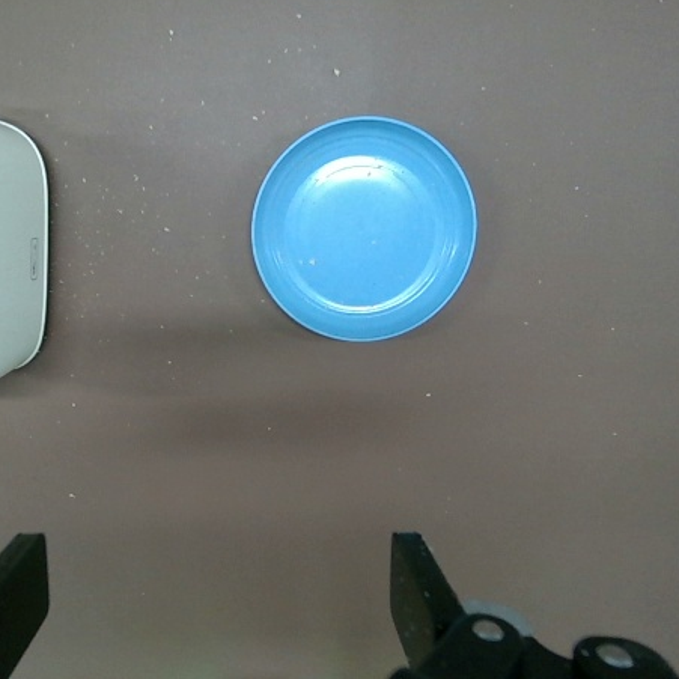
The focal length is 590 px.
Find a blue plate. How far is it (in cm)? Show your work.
Location: (365, 216)
Edge pixels: (252, 228), (476, 228)
Size in pixels = 476 - 252 = 224 px
True size ~ 19.9 cm
Distance = focal length * true size / size in pixels = 590 * 19.9 / 224 = 52.4 cm
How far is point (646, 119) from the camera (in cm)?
51.2
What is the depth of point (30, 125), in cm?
52.8
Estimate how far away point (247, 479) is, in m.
0.601
